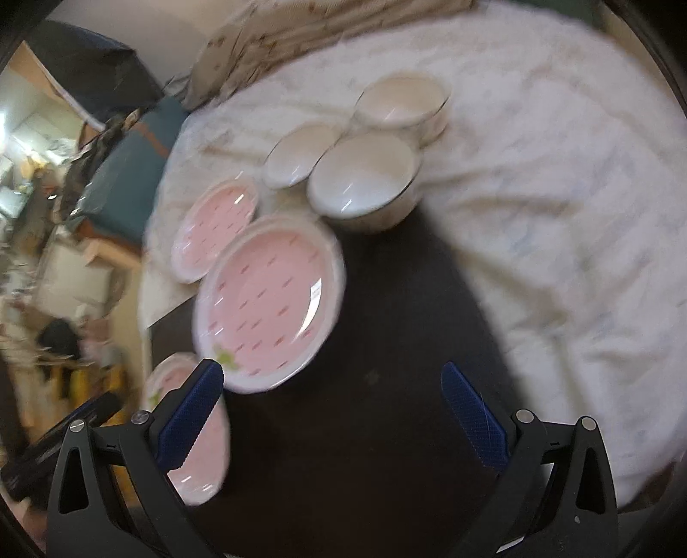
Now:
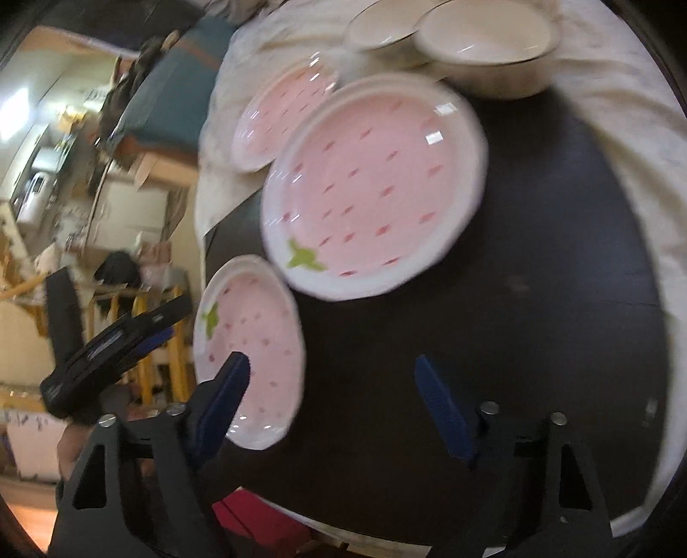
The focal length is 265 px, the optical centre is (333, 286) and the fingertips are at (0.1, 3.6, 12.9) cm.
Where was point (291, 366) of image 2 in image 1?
[220, 440]
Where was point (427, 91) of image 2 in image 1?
[312, 232]
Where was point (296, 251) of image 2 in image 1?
[219, 354]
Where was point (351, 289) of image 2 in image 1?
[256, 385]
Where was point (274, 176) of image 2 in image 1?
[204, 291]
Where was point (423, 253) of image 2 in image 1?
[302, 358]
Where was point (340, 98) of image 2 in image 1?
[253, 230]
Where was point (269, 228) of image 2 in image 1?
[199, 333]
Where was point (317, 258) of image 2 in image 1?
[233, 360]
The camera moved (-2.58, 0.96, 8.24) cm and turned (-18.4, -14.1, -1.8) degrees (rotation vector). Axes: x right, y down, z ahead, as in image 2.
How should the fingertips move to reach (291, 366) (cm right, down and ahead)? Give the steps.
Match in image 1: (220, 440)
Lens distortion: too large to triangulate
Depth ≈ 22.8 cm
Right of the camera ≈ -3.7 cm
Down from the camera ≈ 7.2 cm
From the fingertips = (right, down, depth) − fingertips = (-3.7, 7.2, 22.8) − (0.1, 3.6, 12.9) = (-3.8, 3.6, 9.9) cm
Between the fingers? no
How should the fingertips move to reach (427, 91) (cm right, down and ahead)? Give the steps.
Match in image 1: (312, 232)
Lens distortion: too large to triangulate
Depth ≈ 15.1 cm
Right of the camera ≈ 7.1 cm
Down from the camera ≈ -14.8 cm
From the fingertips = (right, down, depth) − fingertips = (7.1, -14.8, 15.1) − (0.1, 3.6, 12.9) = (7.0, -18.4, 2.2) cm
Between the fingers? no
